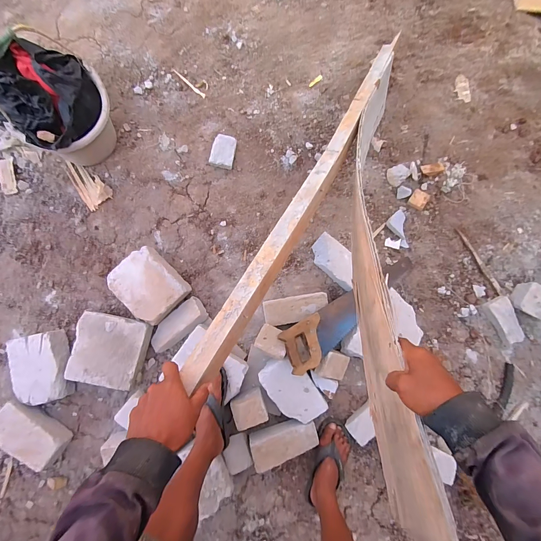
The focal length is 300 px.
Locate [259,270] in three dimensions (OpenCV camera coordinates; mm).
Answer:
(-19, 0, 538)

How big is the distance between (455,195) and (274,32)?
2.852 feet

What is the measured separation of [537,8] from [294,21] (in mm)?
1047

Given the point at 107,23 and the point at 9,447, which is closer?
the point at 9,447

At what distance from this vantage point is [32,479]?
0.903m

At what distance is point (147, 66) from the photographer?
1033 mm

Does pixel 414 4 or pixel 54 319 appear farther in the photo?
pixel 414 4

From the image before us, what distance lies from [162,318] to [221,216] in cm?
37.3

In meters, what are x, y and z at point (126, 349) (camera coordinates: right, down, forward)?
(-0.424, 0.232, 0.880)

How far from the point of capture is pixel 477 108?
43.28 inches

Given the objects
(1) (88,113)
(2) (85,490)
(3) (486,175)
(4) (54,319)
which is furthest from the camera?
(3) (486,175)

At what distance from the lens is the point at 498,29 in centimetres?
116.3

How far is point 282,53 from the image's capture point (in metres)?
1.078

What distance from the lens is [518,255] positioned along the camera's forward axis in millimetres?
1021

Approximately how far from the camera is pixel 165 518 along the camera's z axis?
20.91 inches

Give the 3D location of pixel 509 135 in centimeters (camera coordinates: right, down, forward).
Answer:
(86.1, -48.8, 108.0)

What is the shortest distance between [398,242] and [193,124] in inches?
32.39

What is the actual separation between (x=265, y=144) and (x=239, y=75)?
10.46 inches

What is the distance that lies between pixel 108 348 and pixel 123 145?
652 millimetres

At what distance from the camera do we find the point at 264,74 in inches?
42.26

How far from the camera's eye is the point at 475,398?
1.071 feet

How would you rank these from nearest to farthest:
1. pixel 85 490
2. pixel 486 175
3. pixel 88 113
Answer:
pixel 85 490 → pixel 88 113 → pixel 486 175

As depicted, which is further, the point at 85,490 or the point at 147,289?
the point at 147,289
